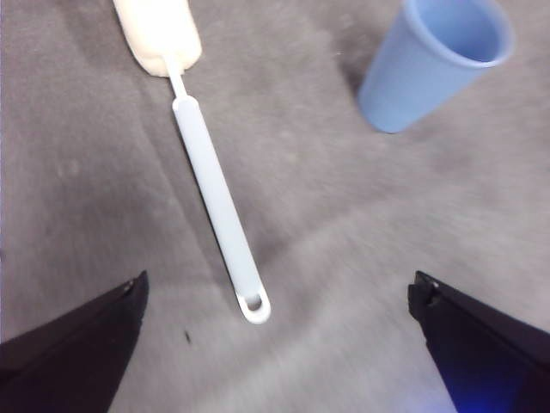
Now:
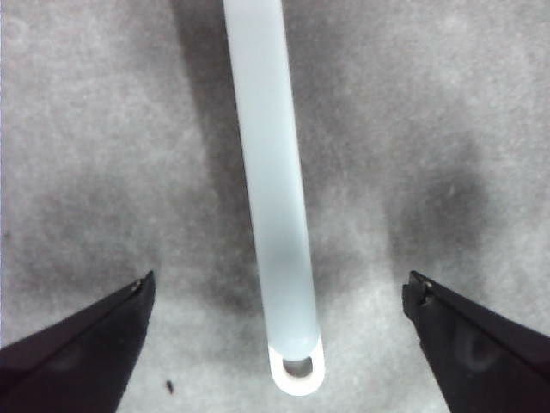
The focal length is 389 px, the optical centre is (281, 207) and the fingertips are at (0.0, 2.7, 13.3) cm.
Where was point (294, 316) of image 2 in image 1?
[246, 272]
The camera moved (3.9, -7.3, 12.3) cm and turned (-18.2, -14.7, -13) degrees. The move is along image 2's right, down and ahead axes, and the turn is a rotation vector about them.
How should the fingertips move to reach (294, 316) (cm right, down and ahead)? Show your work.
Same point in image 1: (246, 272)
Lens distortion: small
Without the rotation = (246, 272) rotated by (18.2, 14.7, 13) degrees = (347, 150)
Disparity in y = 150 - 316 = -166 px
Pixels from centre = 150 - 207 = -57 px
Depth = (focal length * move down - pixels from centre * move ahead) / disparity = (389 * (-7.3) - (-57) * 12.3) / (-166) = (-2839.7 - (-701.1)) / (-166) = -2138.6 / (-166) = 12.9 cm
Right of the camera = (x - centre x) * depth / focal length = (294 - 281) * 12.9 / 389 = 0.4 cm
Down from the camera = (y - centre y) * depth / focal length = (316 - 207) * 12.9 / 389 = 3.6 cm
Offset = (right, down, depth) - fingertips = (0.4, 3.6, 12.9) - (0.0, 2.7, 13.3) = (0.4, 0.9, -0.4) cm
Between the fingers? yes
